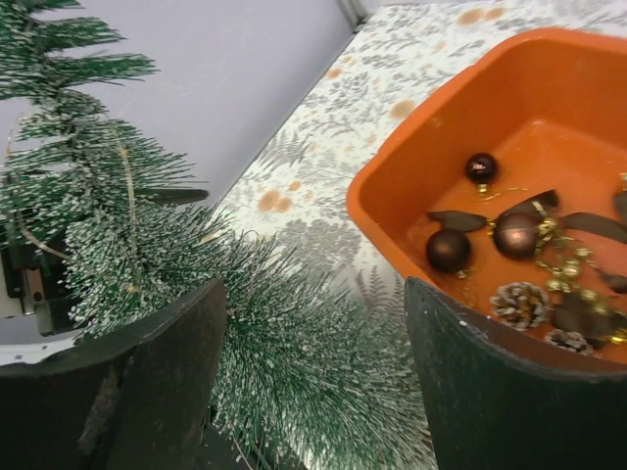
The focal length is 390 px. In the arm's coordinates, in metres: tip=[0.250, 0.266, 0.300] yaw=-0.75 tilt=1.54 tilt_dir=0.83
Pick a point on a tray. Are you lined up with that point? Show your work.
Tray: pixel (411, 127)
Going straight down, the gripper lands at: (481, 426)
Offset right in the picture ≈ 0.027 m (measured in the arm's xy plane; from this camera angle, the point appears left of the landing spot)
Offset up in the picture ≈ 0.274 m
Picture right, in the arm's axes = (cos(yaw), sin(yaw)) = (cos(-0.75), sin(-0.75)) = (0.732, -0.682)
Picture up, in the arm's axes = (-sin(yaw), cos(yaw)) = (0.682, 0.732)
Move = offset right × picture right + offset up × picture up = 0.027 × (0.732, -0.682) + 0.274 × (0.682, 0.732) = (0.207, 0.182) m
Goal = tip + move = (0.250, 0.266) + (0.207, 0.182) = (0.457, 0.448) m
Length of the move = √(0.207² + 0.182²) = 0.276 m
Lined up (within 0.02 m)? 0.276 ≥ 0.02, so no
